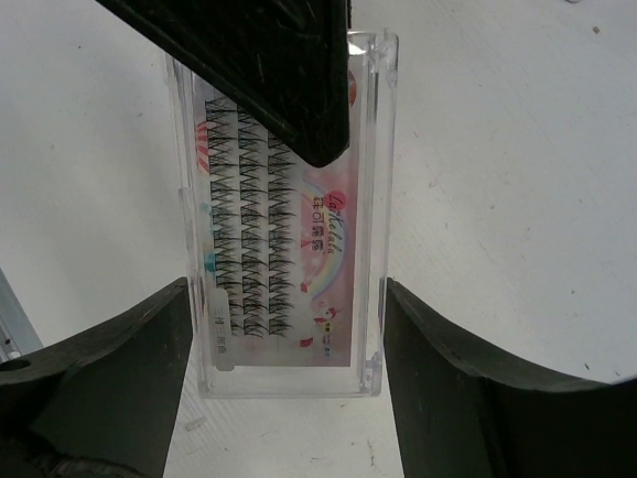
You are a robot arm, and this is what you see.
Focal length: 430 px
Does the point at (x=139, y=306) sit beyond the 240 millimeters mark from the camera? Answer yes or no.
no
Is the point at (x=142, y=365) nearer the camera than the palette at (x=287, y=248), or is it the reverse?
That would be the point at (x=142, y=365).
Is the point at (x=413, y=7) less than 800 millimeters out from the lens? Answer yes or no.
yes
Estimate how far from the lens the point at (x=535, y=78) is.
Looks like 344 millimeters.
If you measured straight from the point at (x=535, y=78) to the palette at (x=287, y=248) with a ruler, what would you get?
Looks like 303 millimeters.
